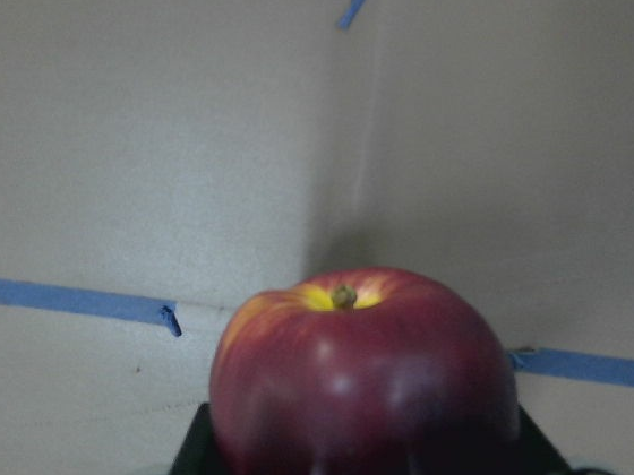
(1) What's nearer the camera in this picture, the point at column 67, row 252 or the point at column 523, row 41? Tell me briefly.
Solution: Going with the point at column 523, row 41.
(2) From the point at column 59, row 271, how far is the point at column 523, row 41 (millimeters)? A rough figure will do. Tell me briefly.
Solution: roughly 172 millimeters
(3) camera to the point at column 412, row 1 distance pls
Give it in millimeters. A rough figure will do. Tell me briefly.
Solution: About 151 millimeters.
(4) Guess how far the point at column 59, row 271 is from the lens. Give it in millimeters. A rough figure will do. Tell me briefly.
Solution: Maybe 189 millimeters.
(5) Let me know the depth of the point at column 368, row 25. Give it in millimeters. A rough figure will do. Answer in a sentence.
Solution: The depth is 155 millimeters.
